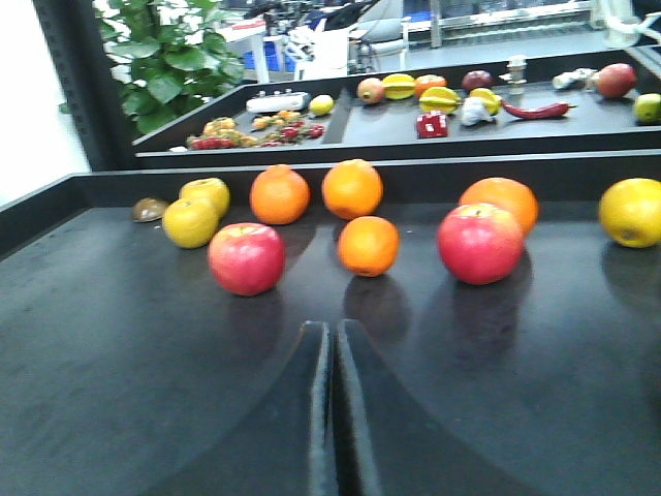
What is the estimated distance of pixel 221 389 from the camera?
50.9 centimetres

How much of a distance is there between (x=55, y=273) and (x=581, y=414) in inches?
28.96

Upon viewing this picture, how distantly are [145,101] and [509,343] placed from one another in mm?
2208

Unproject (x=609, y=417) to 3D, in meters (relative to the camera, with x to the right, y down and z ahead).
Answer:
(0.226, 0.149, 0.415)

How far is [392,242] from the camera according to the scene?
2.080ft

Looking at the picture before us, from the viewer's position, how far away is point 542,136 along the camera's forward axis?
856mm

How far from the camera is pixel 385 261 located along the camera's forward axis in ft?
2.07

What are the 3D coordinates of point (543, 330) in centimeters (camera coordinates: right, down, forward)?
(21.8, 10.0, 52.2)

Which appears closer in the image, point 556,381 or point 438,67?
point 556,381

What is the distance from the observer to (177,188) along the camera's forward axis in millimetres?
968

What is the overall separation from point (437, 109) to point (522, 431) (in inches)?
39.62

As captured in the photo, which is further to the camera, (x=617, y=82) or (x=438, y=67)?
(x=438, y=67)

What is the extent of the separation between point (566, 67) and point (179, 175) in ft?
3.64

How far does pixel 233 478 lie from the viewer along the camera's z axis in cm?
6.1

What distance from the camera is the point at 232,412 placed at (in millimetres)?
478

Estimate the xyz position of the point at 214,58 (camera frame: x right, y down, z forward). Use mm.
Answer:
(-525, -798, 2363)

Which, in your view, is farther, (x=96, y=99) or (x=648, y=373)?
(x=96, y=99)

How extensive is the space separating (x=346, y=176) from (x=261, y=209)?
0.492 feet

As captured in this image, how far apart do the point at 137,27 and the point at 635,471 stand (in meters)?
2.49

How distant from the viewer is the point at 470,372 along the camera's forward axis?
482 mm

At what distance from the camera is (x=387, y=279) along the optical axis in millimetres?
651

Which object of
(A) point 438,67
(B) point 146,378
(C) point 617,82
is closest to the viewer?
(B) point 146,378

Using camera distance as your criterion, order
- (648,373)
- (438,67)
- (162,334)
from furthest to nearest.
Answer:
1. (438,67)
2. (162,334)
3. (648,373)
